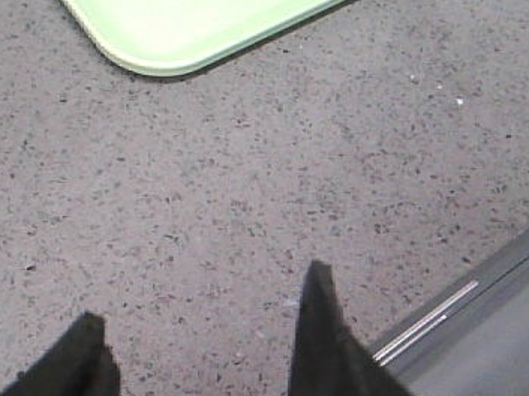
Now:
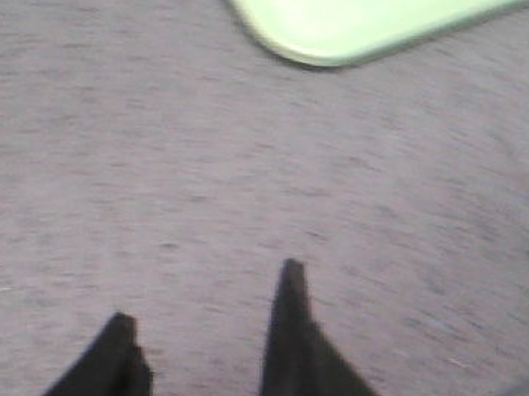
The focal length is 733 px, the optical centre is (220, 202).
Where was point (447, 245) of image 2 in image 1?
[298, 230]
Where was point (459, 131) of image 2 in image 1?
[302, 122]
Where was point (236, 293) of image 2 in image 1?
[99, 304]
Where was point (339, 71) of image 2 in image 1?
[187, 78]
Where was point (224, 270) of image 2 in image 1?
[86, 284]
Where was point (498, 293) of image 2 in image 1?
[348, 267]
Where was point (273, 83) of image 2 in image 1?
[122, 98]
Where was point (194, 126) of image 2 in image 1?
[46, 149]
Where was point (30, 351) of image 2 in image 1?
out of view
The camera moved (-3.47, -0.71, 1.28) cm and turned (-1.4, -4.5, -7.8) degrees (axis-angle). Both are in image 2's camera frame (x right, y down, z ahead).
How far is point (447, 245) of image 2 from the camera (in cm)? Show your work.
In image 1: (298, 230)
Lens distortion: small
With the camera's turn undone = (298, 230) rotated by (1.4, 4.5, 7.8) degrees = (353, 227)
Parallax in x = 353 − 447 = -94 px
Pixels from centre = 353 − 220 = 133 px
Depth = (focal length × move right − pixels from centre × move ahead) ÷ parallax = (733 × (-3.47) − 133 × 1.28) ÷ (-94) = (-2543.51 − 170.24) ÷ (-94) = -2713.75 ÷ (-94) = 28.9 cm
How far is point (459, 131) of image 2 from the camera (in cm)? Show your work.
In image 1: (302, 122)
Lens distortion: small
With the camera's turn undone = (302, 122) rotated by (1.4, 4.5, 7.8) degrees = (373, 119)
Parallax in x = 373 − 459 = -86 px
Pixels from centre = 373 − 220 = 153 px
Depth = (focal length × move right − pixels from centre × move ahead) ÷ parallax = (733 × (-3.47) − 153 × 1.28) ÷ (-86) = (-2543.51 − 195.84) ÷ (-86) = -2739.35 ÷ (-86) = 31.9 cm
